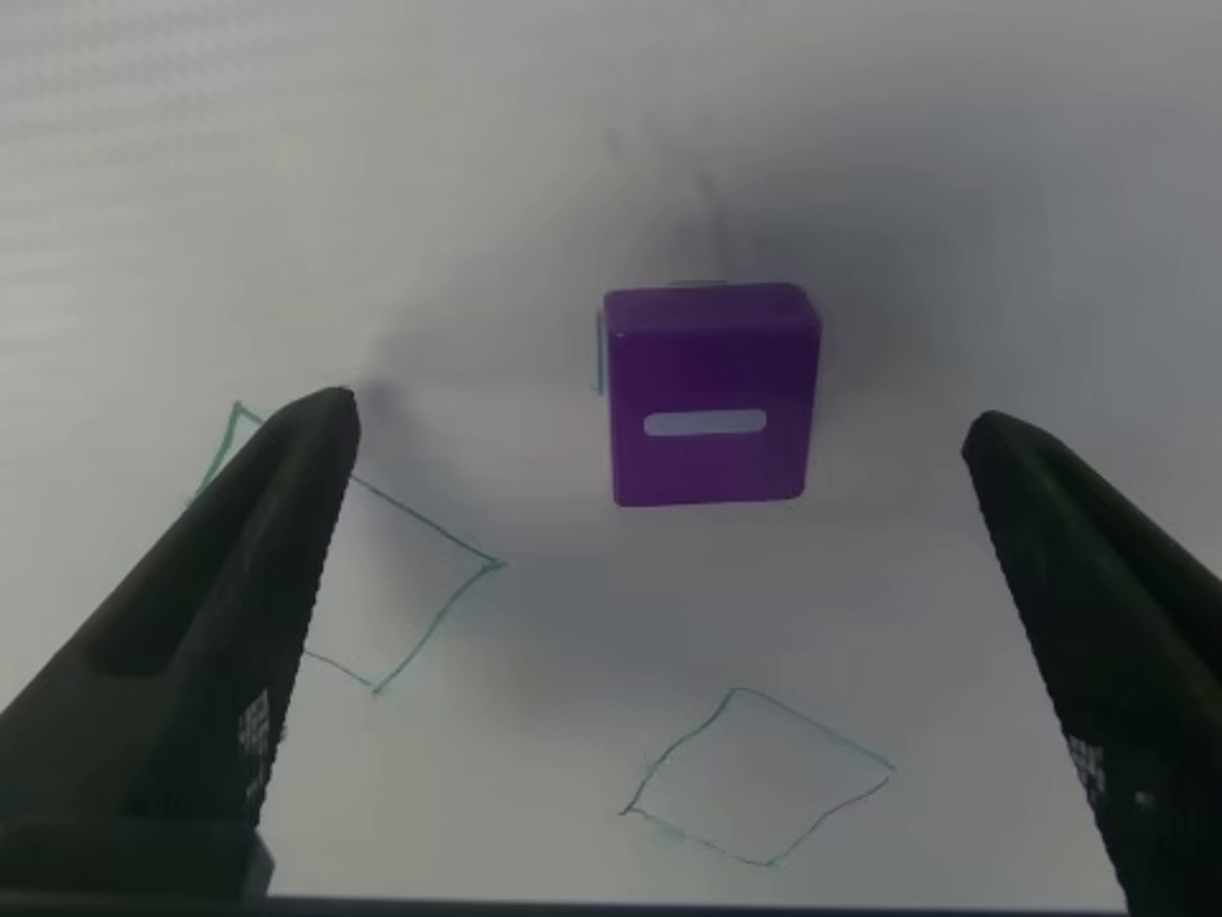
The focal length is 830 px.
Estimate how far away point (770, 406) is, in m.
0.118
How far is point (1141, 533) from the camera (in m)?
0.095
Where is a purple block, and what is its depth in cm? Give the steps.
Location: (711, 393)
Edges: (709, 285), (717, 504)
Size in pixels = √((717 - 709)² + (504 - 285)²) = 219 px
True size ≈ 3.3 cm
Depth = focal length × true size / size in pixels = 830 × 3.3 / 219 = 12.5 cm
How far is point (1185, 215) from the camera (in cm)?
12.1
